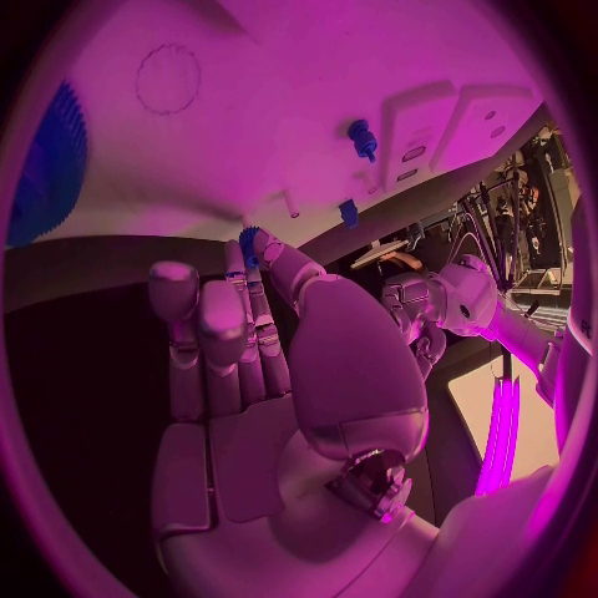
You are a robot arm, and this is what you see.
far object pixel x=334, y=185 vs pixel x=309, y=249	pixel x=309, y=249
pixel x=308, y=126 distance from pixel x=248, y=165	3.8 cm
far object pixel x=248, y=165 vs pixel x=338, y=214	pixel x=338, y=214
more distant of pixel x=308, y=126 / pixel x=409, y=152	pixel x=409, y=152
